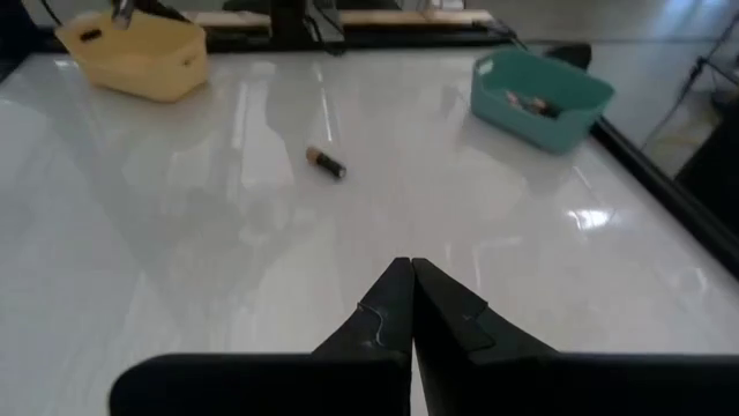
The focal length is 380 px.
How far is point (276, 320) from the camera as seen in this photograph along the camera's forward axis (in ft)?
0.892

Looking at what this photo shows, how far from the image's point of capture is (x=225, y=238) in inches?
12.65

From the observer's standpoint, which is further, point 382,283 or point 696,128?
point 696,128

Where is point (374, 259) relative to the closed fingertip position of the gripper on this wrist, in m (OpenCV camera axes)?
(-0.009, 0.022, 0.206)

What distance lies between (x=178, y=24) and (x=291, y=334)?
1.444ft

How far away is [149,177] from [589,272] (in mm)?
418

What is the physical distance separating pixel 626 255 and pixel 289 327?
29.6 centimetres

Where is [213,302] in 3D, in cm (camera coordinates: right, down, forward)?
(-11.9, 6.9, 28.0)

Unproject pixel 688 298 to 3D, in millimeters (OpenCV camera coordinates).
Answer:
(258, 72, 303)

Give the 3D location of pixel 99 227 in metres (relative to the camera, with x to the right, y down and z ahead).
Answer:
(-0.237, 0.014, 0.323)

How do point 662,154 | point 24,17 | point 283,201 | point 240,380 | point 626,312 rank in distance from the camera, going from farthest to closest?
point 662,154 → point 24,17 → point 283,201 → point 626,312 → point 240,380

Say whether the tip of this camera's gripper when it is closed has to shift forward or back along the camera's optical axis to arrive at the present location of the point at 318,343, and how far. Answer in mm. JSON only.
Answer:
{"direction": "forward", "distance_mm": 153}

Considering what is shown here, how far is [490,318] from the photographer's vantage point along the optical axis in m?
0.069

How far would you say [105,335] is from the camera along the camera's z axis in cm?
25.7

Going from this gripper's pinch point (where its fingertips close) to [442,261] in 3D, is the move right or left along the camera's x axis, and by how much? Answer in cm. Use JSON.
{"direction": "right", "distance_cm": 4.9}

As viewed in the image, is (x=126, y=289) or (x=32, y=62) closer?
(x=126, y=289)

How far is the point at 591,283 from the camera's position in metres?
0.309

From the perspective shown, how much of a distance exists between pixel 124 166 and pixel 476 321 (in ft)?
1.368

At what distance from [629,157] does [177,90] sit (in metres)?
0.535

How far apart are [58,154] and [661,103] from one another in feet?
9.260

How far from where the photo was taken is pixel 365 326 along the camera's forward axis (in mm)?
66

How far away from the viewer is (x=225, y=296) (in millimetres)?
283

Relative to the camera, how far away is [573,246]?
33.6 centimetres

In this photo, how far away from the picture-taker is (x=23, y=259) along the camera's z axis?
295 mm

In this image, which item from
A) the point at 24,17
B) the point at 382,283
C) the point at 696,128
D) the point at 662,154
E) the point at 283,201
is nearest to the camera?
the point at 382,283

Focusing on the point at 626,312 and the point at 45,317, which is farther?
the point at 626,312

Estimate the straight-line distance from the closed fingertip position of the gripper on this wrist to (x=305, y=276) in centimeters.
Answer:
20.4
